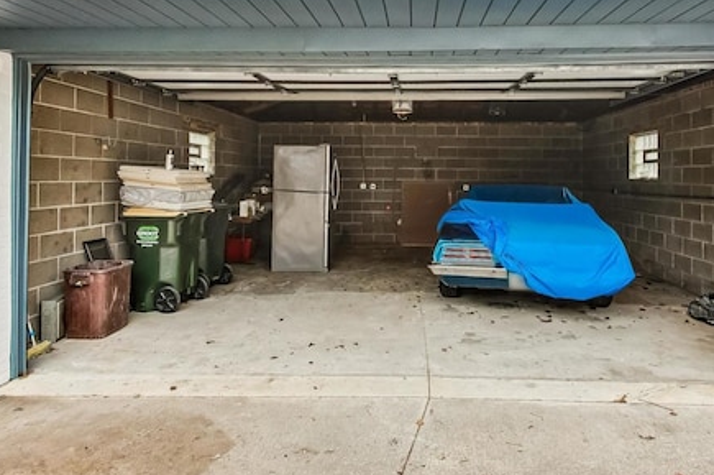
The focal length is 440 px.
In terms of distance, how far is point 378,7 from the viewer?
2212 millimetres

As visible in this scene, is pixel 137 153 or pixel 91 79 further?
pixel 137 153

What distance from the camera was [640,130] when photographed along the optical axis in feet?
19.1

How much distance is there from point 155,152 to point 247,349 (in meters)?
2.97

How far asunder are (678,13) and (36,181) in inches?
181

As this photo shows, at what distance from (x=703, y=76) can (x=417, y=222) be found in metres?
5.23

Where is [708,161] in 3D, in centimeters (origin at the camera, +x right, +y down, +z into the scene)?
(390, -84, 448)

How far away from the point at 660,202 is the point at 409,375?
4.60 meters

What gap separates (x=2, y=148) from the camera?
301 centimetres

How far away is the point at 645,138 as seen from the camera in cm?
588

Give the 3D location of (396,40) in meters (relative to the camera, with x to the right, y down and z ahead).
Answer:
(0.24, -1.16, 2.49)

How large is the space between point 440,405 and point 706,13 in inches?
104

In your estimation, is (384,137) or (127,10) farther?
(384,137)

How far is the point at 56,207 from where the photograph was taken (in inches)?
157

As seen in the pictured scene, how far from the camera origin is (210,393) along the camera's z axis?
2.92m

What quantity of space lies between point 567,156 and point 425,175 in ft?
8.91

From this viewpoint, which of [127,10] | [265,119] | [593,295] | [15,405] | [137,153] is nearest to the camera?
[127,10]

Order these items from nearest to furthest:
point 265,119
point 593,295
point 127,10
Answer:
point 127,10 → point 593,295 → point 265,119

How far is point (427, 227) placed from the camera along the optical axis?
8583 mm

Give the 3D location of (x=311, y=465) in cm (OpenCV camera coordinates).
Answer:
(-20, 104, 216)

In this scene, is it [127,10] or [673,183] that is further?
[673,183]

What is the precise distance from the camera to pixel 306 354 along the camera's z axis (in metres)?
3.50

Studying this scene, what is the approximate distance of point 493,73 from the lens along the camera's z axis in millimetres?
3890
